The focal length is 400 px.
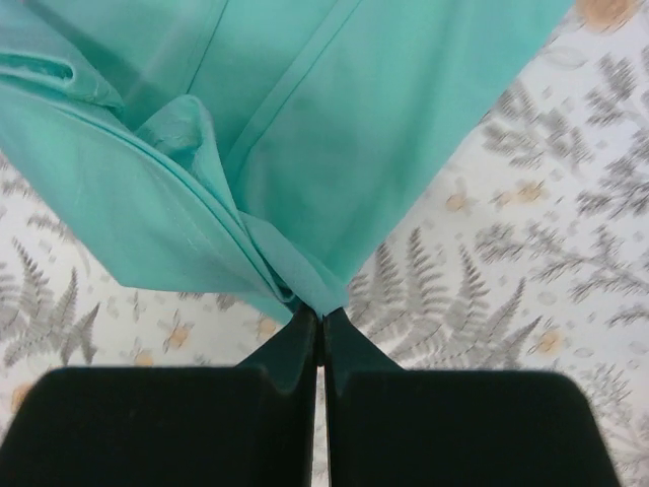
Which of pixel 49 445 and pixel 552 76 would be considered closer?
pixel 49 445

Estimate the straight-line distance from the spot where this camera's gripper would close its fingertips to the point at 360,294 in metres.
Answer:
0.104

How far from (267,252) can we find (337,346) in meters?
0.055

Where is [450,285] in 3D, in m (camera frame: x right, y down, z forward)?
(0.077, 0.023, 0.244)

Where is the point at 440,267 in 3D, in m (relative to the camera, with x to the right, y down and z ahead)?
(0.070, 0.012, 0.241)

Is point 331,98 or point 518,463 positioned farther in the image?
point 331,98

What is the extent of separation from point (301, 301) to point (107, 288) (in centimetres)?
19.0

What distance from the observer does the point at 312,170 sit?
226mm

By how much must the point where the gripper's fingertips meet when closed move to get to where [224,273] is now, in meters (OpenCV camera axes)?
(-0.036, -0.010, 0.001)

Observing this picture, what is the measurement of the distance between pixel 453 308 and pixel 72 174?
0.699 feet

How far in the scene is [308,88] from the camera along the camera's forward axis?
0.706 feet

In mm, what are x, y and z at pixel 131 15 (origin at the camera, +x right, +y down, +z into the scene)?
(-105, -126, 214)

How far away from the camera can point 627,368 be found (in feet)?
0.818

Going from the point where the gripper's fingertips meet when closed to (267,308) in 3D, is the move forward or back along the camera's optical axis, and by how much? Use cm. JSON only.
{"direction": "forward", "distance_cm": 10.5}

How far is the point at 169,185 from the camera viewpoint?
0.136 meters

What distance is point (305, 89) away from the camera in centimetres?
21.6

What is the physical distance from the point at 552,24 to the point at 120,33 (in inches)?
8.97

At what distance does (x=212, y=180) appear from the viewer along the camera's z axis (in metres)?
0.133

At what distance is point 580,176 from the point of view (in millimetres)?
221

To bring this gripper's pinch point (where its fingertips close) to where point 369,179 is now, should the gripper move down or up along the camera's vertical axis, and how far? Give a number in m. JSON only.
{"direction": "up", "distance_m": 0.058}

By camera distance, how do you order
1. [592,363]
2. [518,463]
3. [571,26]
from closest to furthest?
[518,463], [571,26], [592,363]

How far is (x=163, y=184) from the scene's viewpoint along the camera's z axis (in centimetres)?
13.8

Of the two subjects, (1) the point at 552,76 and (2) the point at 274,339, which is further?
(1) the point at 552,76

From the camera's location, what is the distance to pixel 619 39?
0.663ft

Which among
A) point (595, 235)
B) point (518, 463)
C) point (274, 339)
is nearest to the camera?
point (518, 463)

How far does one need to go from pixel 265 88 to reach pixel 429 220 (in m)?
0.119
